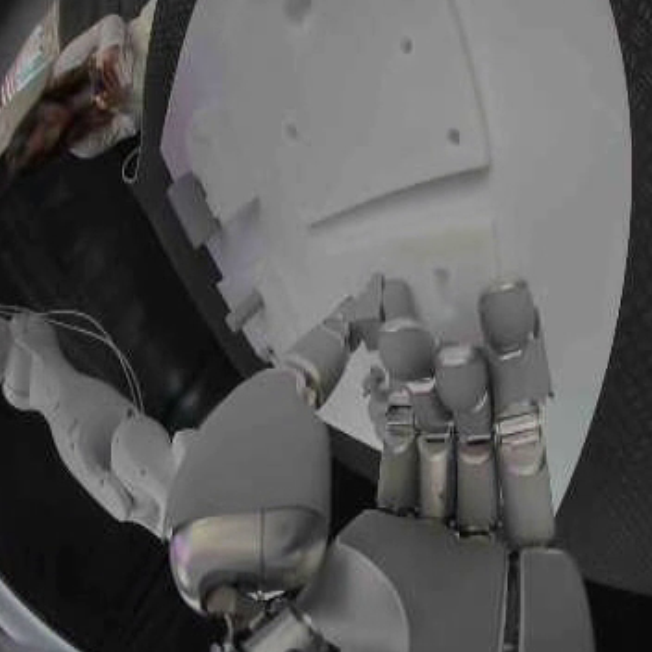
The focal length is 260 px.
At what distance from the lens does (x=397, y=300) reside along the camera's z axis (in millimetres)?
113

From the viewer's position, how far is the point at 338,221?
141 millimetres

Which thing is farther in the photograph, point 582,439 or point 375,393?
point 375,393

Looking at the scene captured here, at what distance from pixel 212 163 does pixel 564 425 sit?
287mm

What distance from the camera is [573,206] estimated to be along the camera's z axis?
5.6 centimetres

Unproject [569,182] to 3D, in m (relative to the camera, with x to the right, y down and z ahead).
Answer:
(0.078, -0.044, 0.053)

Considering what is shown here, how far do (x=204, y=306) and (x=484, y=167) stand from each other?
1.779ft

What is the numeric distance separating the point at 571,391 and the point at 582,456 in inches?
2.14

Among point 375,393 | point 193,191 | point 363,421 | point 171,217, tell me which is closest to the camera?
point 375,393

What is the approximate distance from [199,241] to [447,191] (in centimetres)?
22.9

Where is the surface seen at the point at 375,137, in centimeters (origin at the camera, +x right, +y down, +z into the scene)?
(1.7, -6.2, 9.2)

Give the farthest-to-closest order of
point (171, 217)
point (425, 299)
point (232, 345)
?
point (232, 345) → point (171, 217) → point (425, 299)

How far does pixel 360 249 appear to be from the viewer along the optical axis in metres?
0.13

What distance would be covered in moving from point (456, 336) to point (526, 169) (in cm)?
7.0

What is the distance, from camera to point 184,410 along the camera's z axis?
1060 mm

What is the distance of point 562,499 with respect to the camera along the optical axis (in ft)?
0.38

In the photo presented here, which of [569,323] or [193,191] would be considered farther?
[193,191]

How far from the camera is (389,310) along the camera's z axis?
0.11 metres

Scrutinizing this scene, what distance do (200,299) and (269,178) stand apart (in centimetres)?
41.1

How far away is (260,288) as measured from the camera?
0.760ft

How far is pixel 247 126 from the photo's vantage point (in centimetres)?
14.0

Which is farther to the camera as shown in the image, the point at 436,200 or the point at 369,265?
the point at 369,265

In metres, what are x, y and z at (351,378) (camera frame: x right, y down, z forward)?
(0.023, 0.040, 0.231)
